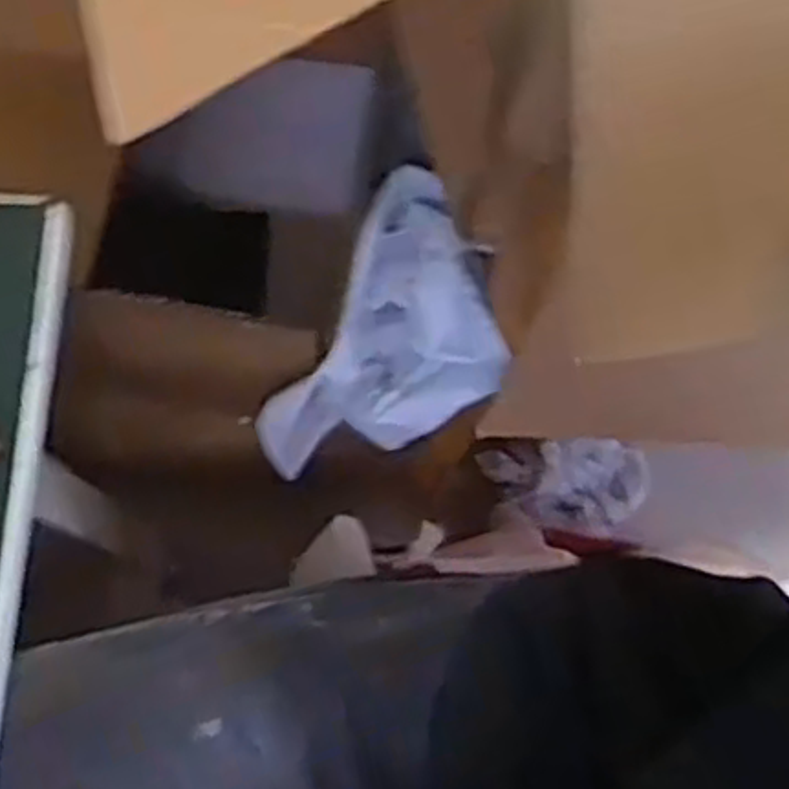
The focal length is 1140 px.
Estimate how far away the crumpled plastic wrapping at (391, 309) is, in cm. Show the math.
Endpoints: (440, 181), (283, 478)
Physical size ≈ 21.9 cm
Size in pixels = √((440 − 283)² + (478 − 181)²) = 336 px
Distance from the camera = focal length × physical size ÷ size in pixels = 1140 × 21.9 ÷ 336 = 74.3 cm
